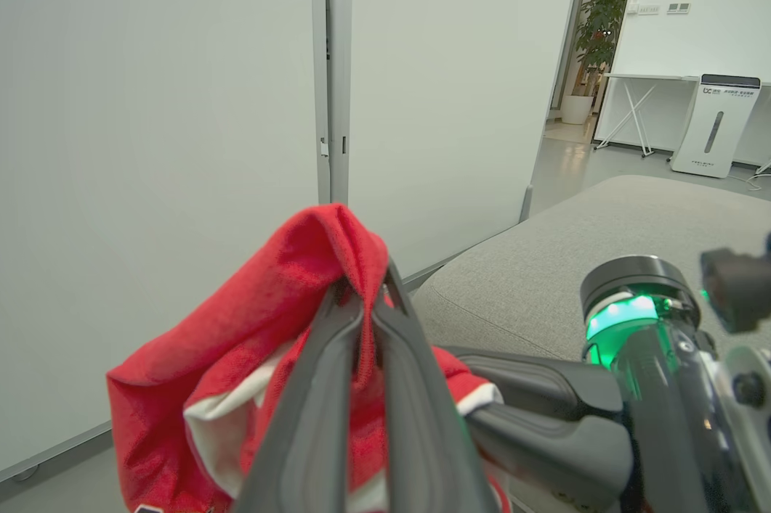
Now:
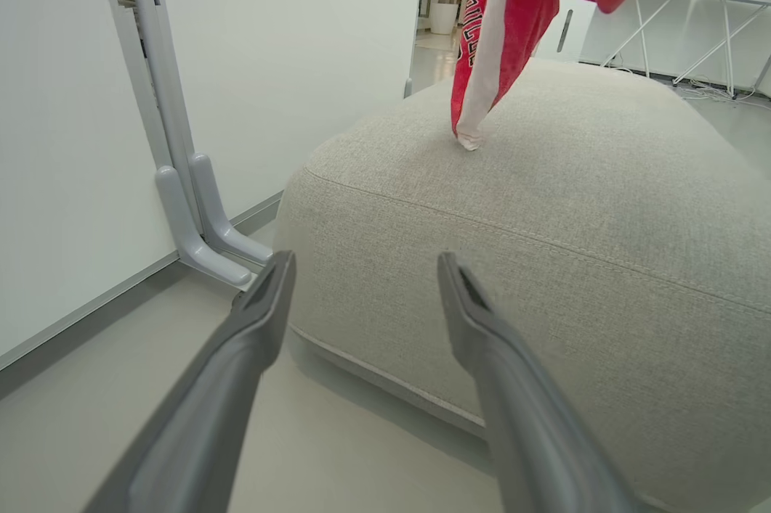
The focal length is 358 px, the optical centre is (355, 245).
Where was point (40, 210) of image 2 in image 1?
hidden
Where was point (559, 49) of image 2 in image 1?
[707, 149]
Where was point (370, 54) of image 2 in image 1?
[494, 169]
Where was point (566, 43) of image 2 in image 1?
[715, 143]
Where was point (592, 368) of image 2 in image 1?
hidden
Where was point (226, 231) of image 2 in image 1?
hidden
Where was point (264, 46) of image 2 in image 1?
[407, 172]
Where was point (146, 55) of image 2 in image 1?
[327, 183]
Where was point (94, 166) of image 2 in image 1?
hidden
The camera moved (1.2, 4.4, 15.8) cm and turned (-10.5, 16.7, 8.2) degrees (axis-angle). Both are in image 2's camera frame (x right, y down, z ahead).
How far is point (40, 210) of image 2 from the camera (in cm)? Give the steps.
Same point in image 1: hidden, so can't triangulate
Depth ≈ 44.9 cm
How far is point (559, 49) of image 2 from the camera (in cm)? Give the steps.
Same point in image 1: (707, 149)
Lens distortion: too large to triangulate
Depth ≈ 295.9 cm
